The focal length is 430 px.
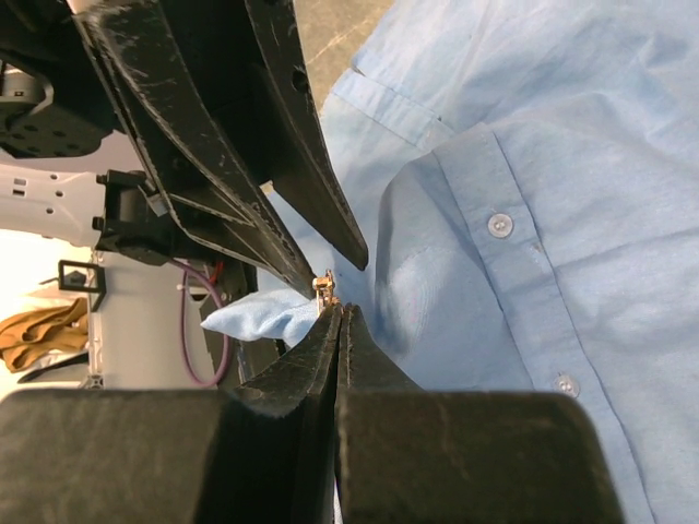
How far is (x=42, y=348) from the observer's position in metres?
1.254

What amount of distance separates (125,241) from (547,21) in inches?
16.06

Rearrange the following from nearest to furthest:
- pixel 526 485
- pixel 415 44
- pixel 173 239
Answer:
pixel 526 485 → pixel 415 44 → pixel 173 239

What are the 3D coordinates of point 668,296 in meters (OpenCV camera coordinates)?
(0.145, 0.017, 0.199)

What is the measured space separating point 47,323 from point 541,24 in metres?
1.485

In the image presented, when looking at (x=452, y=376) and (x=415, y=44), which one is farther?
(x=415, y=44)

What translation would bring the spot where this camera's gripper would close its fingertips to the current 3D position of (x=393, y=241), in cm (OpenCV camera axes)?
(2.3, -2.8, 6.9)

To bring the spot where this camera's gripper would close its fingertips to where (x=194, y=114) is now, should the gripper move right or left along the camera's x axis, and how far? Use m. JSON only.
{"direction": "left", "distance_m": 0.054}

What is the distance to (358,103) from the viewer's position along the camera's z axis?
0.398 metres

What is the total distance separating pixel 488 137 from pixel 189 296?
0.481 metres

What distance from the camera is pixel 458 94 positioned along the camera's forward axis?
1.038ft

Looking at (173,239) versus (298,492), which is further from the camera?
(173,239)

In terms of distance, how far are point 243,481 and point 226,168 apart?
14.1cm

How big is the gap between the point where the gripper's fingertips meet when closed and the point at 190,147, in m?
0.081

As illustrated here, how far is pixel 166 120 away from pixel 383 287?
0.121 m

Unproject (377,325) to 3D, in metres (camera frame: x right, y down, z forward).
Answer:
(0.009, 0.032, 0.213)

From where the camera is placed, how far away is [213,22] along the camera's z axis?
163 millimetres

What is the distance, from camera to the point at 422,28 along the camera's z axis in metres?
0.354

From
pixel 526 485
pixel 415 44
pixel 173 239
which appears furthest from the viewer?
pixel 173 239

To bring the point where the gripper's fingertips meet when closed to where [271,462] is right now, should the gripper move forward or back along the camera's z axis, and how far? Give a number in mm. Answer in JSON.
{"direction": "back", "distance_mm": 101}

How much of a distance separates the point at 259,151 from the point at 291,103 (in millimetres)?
41

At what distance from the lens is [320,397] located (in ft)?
0.236

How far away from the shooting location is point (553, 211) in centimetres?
21.9

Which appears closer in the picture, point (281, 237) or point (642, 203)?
point (281, 237)

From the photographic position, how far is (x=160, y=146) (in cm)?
17.2

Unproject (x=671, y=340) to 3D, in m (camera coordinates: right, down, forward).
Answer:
(0.145, 0.037, 0.197)

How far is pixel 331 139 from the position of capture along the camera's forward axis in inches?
16.16
